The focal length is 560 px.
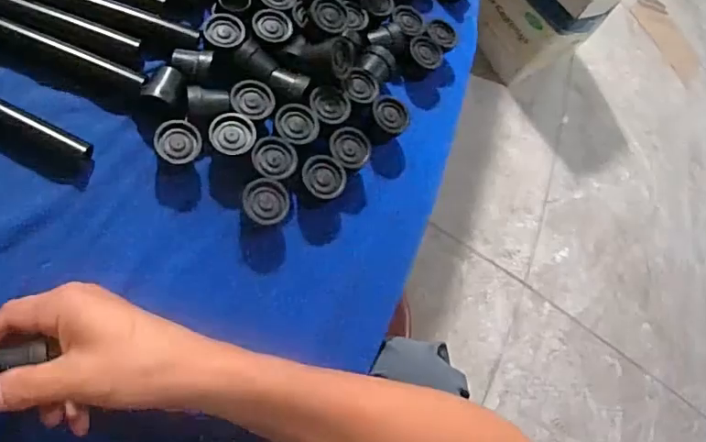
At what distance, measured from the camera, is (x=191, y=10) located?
442 mm

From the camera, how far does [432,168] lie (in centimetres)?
50.3

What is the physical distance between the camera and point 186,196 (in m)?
0.414

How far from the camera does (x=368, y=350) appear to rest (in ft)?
1.419

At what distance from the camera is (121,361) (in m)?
0.272

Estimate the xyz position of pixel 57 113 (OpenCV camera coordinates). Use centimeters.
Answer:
(-22.8, -8.5, 38.9)

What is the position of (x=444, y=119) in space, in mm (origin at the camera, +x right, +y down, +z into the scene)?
(90, -95, 530)

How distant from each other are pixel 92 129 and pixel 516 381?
110.1cm

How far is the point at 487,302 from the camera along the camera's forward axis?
1.259 m

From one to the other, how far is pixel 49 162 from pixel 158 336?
7.46 inches

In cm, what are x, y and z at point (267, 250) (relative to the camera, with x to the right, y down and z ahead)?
(-6.6, 2.3, 43.0)

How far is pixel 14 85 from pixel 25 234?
0.129 m

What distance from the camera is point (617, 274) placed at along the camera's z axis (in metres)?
1.398

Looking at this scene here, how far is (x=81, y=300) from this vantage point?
10.85 inches

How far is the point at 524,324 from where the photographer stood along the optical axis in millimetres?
1270
